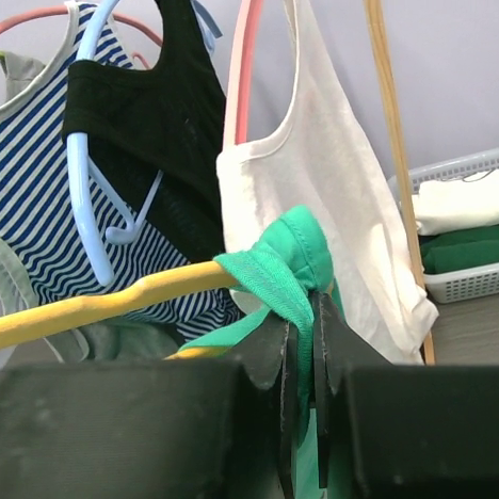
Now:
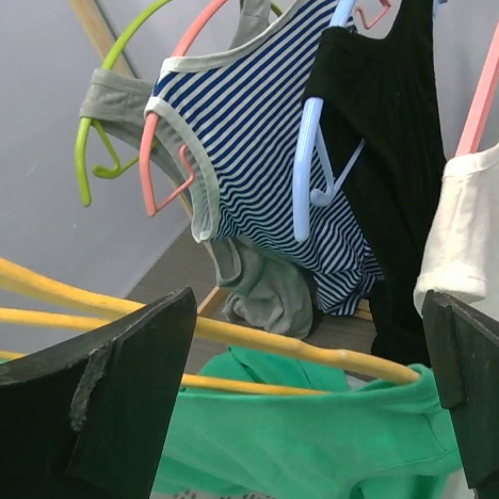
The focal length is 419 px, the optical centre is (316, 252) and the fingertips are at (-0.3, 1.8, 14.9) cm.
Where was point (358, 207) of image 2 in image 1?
[178, 238]
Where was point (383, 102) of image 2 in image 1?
[170, 131]
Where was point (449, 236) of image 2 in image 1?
[236, 227]
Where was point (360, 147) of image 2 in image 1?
[159, 178]
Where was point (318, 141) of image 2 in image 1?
[96, 177]
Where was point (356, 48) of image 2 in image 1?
[116, 80]
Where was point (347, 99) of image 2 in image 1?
[120, 131]
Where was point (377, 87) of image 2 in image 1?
[158, 116]
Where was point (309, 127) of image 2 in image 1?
[78, 164]
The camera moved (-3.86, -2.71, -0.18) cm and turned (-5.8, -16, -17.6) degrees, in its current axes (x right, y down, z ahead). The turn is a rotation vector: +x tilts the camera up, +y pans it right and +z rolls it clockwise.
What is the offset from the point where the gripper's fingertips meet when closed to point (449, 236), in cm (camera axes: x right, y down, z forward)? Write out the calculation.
Same point in image 1: (236, 227)
Lens distortion: small
Corrected for the turn = (236, 227) rotated by (5.8, 16, 17.6) degrees = (370, 180)
Shift in x = 370 − 449 = -79 px
Pixels from centre = 370 − 316 = 54 px
Depth = (focal length × move right − pixels from centre × move ahead) / shift = (419 × (-3.86) − 54 × (-0.18)) / (-79) = (-1617.34 − (-9.72)) / (-79) = -1607.62 / (-79) = 20.3 cm
Right of the camera = (x − centre x) × depth / focal length = (449 − 316) × 20.3 / 419 = 6.4 cm
Down from the camera = (y − centre y) × depth / focal length = (236 − 252) × 20.3 / 419 = -0.8 cm
Offset = (right, down, depth) − fingertips = (6.4, -0.8, 20.3) − (-0.3, 1.8, 14.9) = (6.7, -2.6, 5.4) cm
If I closed now, would that point be between the fingertips? no
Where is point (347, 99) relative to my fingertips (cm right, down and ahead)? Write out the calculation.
Same point in image 1: (120, 131)
Lens distortion: small
Corrected for the turn = (120, 131) rotated by (5.8, 16, 17.6) degrees = (292, 60)
Shift in x = 292 − 347 = -55 px
Pixels from centre = 292 − 316 = -24 px
Depth = (focal length × move right − pixels from centre × move ahead) / shift = (419 × (-3.86) − (-24) × (-0.18)) / (-55) = (-1617.34 − 4.32) / (-55) = -1621.66 / (-55) = 29.5 cm
Right of the camera = (x − centre x) × depth / focal length = (347 − 316) × 29.5 / 419 = 2.2 cm
Down from the camera = (y − centre y) × depth / focal length = (99 − 252) × 29.5 / 419 = -10.8 cm
Offset = (right, down, depth) − fingertips = (2.2, -10.8, 29.5) − (-0.3, 1.8, 14.9) = (2.5, -12.6, 14.6) cm
If I closed now, would that point be between the fingertips? no
